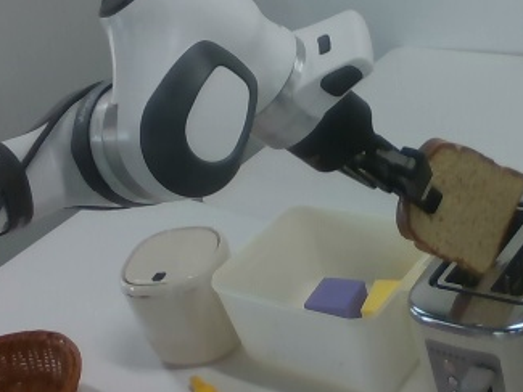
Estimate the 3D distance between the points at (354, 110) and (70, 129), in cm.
23.1
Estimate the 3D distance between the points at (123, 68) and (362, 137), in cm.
21.8
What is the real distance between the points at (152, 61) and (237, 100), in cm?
6.5
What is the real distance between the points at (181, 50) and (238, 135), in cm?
7.2
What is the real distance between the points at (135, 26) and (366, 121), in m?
0.221
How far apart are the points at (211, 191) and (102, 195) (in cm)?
9.4
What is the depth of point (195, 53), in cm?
69.6
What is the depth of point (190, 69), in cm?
68.9
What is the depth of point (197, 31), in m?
0.702
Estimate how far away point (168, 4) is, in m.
0.688
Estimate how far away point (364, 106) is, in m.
0.834
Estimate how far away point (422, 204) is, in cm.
91.6
